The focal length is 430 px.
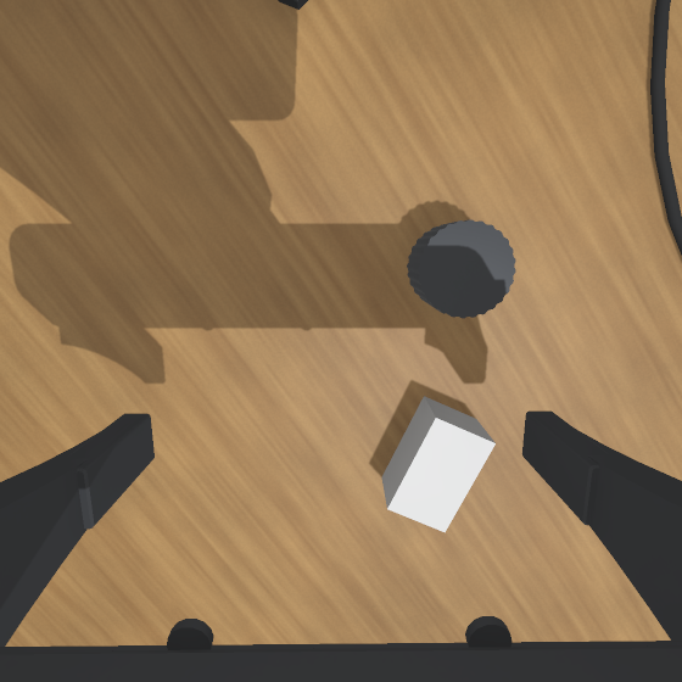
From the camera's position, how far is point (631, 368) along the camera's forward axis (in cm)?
16.0

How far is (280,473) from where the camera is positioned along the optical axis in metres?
0.170

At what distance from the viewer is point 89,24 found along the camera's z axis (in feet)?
0.447

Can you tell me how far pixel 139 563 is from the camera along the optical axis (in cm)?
17.9

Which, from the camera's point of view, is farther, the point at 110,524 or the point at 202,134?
the point at 110,524

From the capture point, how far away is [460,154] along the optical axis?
0.144 meters

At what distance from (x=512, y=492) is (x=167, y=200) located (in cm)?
17.0

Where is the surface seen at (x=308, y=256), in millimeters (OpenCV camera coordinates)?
(-11, -30, 152)

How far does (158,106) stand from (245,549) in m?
0.169

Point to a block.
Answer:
(435, 464)

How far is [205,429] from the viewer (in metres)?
0.166

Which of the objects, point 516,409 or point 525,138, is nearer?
point 525,138

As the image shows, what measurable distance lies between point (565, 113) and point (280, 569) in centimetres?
20.1

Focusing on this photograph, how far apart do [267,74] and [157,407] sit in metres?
0.124

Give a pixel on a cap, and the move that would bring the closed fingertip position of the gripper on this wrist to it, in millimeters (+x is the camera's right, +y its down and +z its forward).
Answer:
(462, 268), offset (37, -50, 3)

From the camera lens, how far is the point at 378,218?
149mm

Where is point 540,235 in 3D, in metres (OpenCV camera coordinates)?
(0.070, -0.037, 0.150)

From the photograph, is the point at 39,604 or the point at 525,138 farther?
the point at 39,604

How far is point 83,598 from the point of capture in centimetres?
18.3
